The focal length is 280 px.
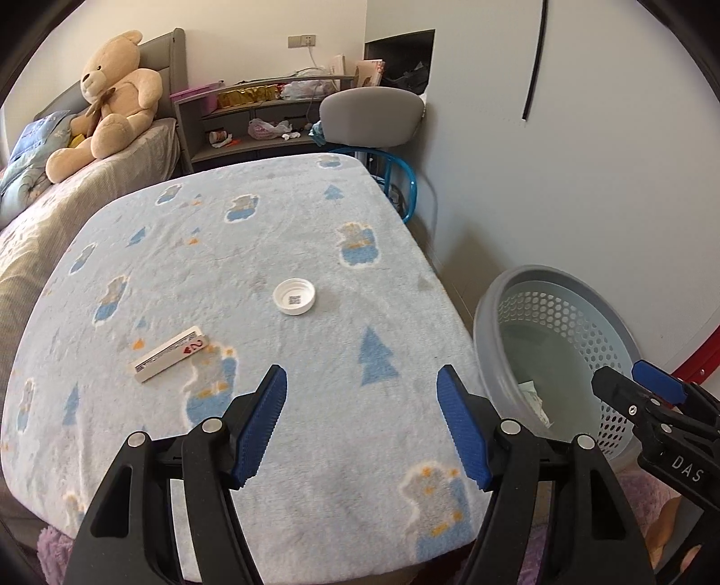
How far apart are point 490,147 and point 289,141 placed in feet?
2.885

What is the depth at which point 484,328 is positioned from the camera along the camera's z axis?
0.225m

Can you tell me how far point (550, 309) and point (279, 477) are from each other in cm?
38.3

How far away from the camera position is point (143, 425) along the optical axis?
0.168 m

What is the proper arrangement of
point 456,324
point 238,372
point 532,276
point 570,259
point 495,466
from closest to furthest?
point 495,466, point 238,372, point 456,324, point 532,276, point 570,259

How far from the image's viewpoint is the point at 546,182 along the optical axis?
41.1 cm

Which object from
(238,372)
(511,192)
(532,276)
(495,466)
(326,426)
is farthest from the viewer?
(511,192)

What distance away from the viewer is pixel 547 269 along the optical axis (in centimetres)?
29.2

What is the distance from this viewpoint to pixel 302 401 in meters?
0.204

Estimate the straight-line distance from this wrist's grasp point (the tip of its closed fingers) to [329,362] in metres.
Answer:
0.102

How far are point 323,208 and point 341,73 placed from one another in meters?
1.274

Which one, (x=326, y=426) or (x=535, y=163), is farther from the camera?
(x=535, y=163)

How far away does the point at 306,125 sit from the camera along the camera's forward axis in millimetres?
1180

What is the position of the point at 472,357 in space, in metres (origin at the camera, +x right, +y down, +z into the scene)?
(0.102, 0.046, 0.237)

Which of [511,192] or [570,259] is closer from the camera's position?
[570,259]

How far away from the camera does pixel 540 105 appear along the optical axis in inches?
13.66

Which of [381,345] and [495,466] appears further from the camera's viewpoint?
[381,345]

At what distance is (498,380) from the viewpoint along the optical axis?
0.633 feet

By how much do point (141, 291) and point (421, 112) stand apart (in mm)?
962

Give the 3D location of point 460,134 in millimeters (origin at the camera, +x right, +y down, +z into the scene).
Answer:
(283, -496, 645)

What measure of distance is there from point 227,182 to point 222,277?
0.287 meters

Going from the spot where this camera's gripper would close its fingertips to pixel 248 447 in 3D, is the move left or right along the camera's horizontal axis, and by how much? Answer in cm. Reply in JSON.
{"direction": "left", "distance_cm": 3.4}

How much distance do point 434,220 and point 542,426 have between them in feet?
2.807

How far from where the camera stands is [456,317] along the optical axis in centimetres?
26.6

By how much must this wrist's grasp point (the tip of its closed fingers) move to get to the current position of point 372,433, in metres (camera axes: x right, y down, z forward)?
(0.009, 0.059, 0.060)

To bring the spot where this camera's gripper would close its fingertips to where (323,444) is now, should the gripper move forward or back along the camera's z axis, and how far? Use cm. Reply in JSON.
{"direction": "forward", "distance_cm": 5.2}

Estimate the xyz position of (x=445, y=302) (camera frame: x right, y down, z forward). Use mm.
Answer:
(87, -5, 279)
